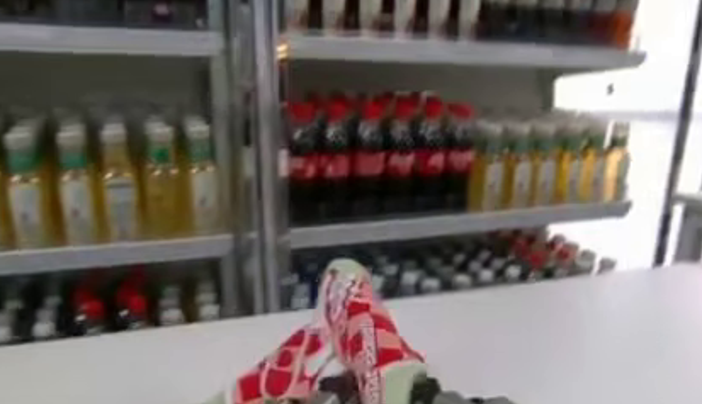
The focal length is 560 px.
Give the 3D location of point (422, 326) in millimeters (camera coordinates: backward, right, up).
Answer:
(-529, 68, -120)

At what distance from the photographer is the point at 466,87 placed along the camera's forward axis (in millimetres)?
1578

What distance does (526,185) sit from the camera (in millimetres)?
1278

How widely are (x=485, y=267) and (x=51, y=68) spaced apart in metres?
1.073

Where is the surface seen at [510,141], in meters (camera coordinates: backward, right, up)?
(-1.255, 0.352, 0.130)

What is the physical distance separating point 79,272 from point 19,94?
1.298 ft

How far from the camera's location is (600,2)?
130.1 cm

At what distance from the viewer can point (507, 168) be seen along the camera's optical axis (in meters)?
1.257

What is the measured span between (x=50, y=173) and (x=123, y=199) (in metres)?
0.127

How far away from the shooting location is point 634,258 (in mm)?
2145

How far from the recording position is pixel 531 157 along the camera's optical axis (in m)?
1.282

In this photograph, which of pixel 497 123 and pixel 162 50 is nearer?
pixel 162 50

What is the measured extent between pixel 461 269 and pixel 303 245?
1.524ft

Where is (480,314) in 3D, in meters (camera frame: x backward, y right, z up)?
(-0.560, 0.130, -0.114)

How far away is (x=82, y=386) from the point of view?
408mm

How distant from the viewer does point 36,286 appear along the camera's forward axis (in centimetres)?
112.7

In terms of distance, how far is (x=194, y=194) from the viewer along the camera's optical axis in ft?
3.341

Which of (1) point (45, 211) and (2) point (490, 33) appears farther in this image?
(2) point (490, 33)

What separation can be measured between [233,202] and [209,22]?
1.042 feet

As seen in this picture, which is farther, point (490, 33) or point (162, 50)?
point (490, 33)

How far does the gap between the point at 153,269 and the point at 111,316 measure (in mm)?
186

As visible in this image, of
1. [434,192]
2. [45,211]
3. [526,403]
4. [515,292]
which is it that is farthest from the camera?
[434,192]

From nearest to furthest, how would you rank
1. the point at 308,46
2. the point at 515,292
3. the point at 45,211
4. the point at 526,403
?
the point at 526,403, the point at 515,292, the point at 45,211, the point at 308,46
